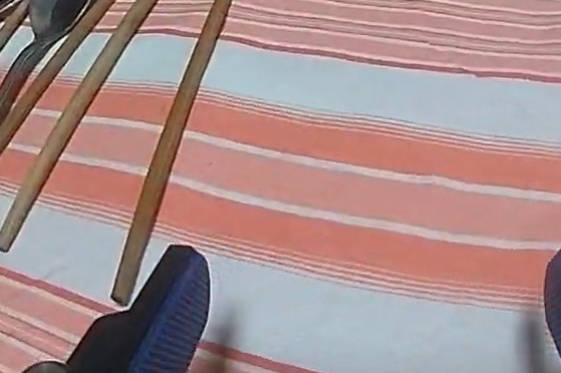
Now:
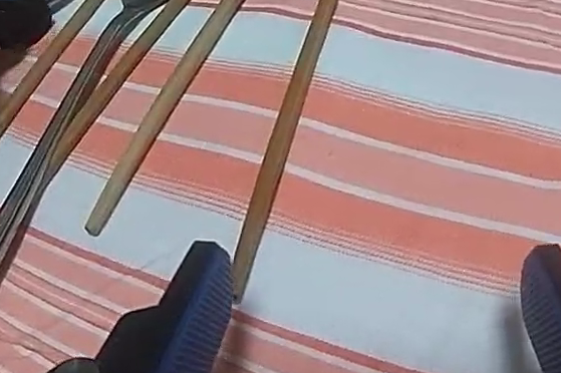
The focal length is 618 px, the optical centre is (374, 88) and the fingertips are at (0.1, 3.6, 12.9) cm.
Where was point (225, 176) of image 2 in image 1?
[119, 190]
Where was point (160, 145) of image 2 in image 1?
[61, 165]
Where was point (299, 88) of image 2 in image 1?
[184, 103]
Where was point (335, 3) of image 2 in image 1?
[223, 20]
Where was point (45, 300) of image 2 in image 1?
out of view
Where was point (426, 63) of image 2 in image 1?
[307, 71]
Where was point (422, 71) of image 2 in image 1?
[302, 79]
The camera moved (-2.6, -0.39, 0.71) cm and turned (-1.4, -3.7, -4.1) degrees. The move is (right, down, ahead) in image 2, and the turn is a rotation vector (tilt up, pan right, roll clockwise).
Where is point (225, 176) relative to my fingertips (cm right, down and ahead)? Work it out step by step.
Same point in image 1: (119, 190)
Lens distortion: too large to triangulate
Estimated depth ~ 17.4 cm
Right of the camera ~ -4.3 cm
Down from the camera ~ 2.6 cm
From the fingertips = (right, down, depth) - fingertips = (-4.3, 2.6, 17.4) - (0.1, 3.6, 12.9) = (-4.4, -1.0, 4.5) cm
If I closed now, would that point be between the fingertips? no
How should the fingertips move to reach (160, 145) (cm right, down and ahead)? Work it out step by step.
Same point in image 1: (61, 165)
Lens distortion: too large to triangulate
Estimated depth ~ 18.4 cm
Right of the camera ~ -6.7 cm
Down from the camera ~ 1.8 cm
From the fingertips = (right, down, depth) - fingertips = (-6.7, 1.8, 18.4) - (0.1, 3.6, 12.9) = (-6.8, -1.8, 5.5) cm
If I closed now, would that point be between the fingertips? no
